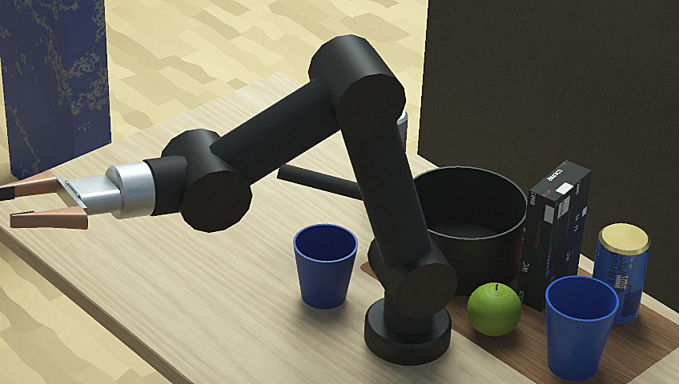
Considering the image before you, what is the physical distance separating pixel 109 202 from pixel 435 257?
423mm

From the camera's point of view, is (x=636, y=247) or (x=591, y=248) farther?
(x=591, y=248)

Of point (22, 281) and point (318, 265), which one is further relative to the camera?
point (22, 281)

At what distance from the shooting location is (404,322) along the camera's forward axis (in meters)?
2.092

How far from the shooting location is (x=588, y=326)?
79.77 inches

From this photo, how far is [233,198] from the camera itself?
1.895 m

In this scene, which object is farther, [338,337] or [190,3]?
[190,3]

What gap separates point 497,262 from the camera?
220.5 centimetres

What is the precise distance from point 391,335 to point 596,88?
29.12 inches

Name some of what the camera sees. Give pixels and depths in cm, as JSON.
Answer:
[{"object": "can", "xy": [623, 266], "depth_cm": 212.5}, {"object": "pot", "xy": [457, 215], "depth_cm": 234.8}]

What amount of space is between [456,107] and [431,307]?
3.010 feet

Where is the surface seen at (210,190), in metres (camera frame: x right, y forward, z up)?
(-0.143, 1.879, 0.001)

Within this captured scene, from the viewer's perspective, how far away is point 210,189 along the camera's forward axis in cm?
187.7

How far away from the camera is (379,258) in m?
2.075

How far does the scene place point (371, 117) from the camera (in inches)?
73.70

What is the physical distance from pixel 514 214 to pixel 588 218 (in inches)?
20.65

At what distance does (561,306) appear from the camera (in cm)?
210.6

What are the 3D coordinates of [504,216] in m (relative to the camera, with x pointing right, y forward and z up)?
(0.227, 2.312, -0.033)
